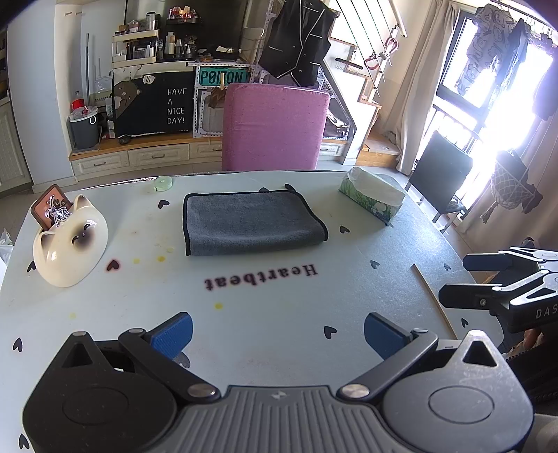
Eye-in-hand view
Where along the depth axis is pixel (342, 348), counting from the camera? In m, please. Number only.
0.423
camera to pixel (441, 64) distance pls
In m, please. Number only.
1.736
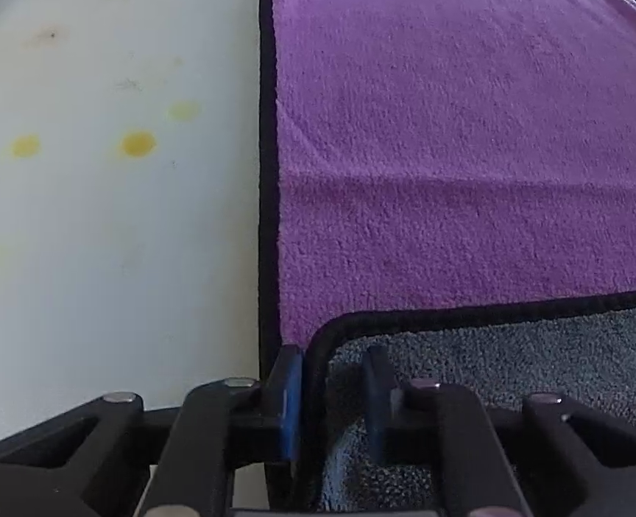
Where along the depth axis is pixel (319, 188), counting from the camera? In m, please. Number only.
0.211
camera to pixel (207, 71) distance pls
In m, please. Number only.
0.243
